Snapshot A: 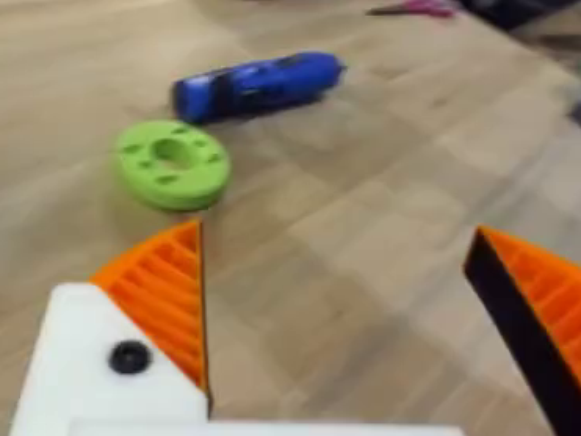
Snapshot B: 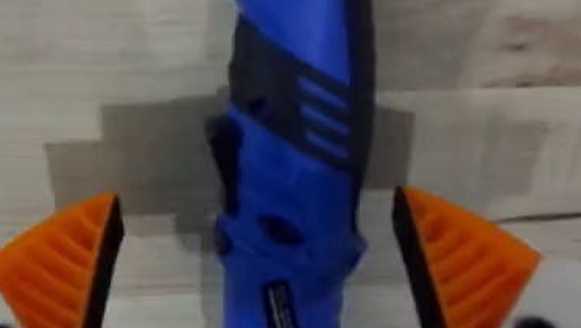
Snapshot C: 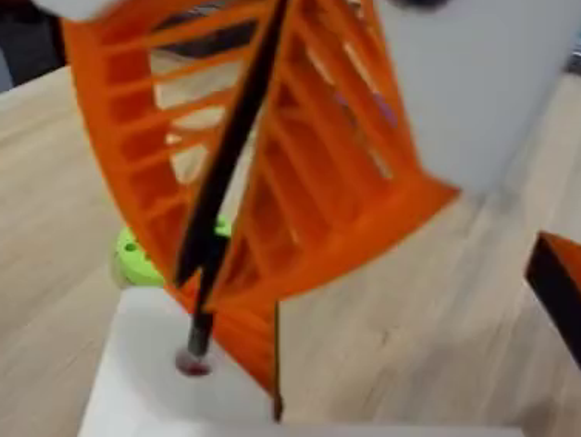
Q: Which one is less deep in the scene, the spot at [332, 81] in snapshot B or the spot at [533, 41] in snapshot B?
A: The spot at [332, 81] in snapshot B
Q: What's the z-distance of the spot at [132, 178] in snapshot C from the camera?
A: 13.0 cm
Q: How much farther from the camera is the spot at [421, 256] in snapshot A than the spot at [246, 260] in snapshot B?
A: 29.4 cm
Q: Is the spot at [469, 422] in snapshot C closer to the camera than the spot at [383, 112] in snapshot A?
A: Yes
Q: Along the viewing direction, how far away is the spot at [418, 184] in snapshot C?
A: 11.0 cm
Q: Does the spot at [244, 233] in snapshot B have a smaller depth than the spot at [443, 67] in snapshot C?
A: No
